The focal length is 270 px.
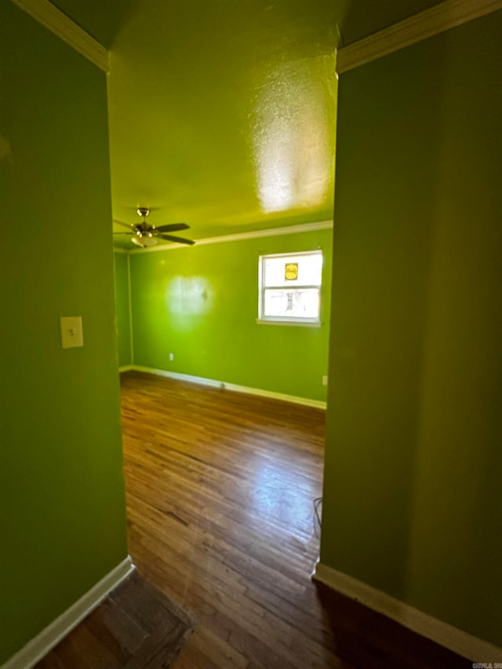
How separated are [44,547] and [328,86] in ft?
8.18

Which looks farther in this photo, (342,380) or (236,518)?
(236,518)

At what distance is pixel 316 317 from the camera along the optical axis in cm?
379

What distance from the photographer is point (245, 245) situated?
4.20 metres

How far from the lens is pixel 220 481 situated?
7.08ft

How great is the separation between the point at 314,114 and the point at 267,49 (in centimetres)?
52

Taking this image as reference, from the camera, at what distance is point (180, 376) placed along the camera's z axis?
204 inches

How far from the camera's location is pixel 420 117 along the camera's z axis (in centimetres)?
103

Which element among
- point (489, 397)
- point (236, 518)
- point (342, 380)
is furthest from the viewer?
point (236, 518)

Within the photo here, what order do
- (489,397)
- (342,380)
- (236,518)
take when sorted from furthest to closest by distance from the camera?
(236,518), (342,380), (489,397)

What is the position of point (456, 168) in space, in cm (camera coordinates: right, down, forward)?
(75, -60, 99)

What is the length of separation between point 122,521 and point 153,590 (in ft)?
1.15

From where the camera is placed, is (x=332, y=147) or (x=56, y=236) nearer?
(x=56, y=236)

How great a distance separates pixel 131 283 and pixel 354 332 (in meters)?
5.40

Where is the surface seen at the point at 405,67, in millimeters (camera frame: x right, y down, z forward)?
(598, -1029, 1048)

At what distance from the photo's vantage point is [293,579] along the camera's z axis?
1.39 meters

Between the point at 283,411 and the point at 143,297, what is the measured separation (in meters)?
3.66

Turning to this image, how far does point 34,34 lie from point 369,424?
6.54 ft

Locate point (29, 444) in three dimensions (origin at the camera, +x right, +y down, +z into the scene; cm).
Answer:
(-84, 41, 102)

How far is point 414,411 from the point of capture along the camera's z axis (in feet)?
3.68

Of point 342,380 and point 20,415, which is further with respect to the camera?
point 342,380

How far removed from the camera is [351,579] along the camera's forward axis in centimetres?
132

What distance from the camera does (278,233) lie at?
3.91 m
